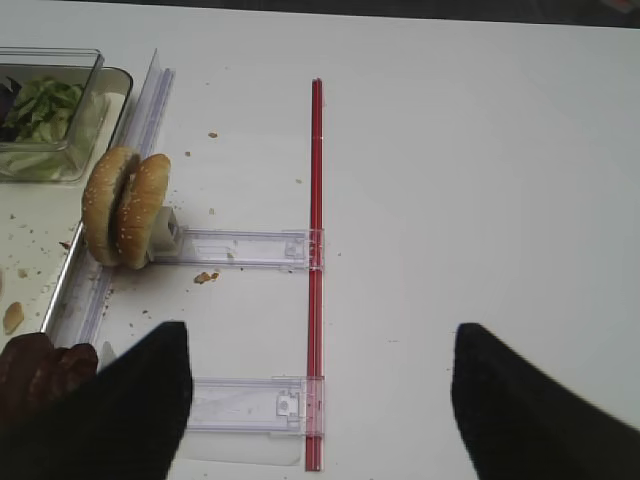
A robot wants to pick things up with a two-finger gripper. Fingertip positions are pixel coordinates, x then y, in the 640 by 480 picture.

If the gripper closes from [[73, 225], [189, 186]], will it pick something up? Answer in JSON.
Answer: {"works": true}

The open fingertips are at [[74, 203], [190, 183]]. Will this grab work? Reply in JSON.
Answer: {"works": true}

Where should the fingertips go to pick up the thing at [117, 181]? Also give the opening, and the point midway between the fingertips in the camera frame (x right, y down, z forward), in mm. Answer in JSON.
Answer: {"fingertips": [[69, 232], [184, 176]], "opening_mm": 88, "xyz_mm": [-140, -16, 356]}

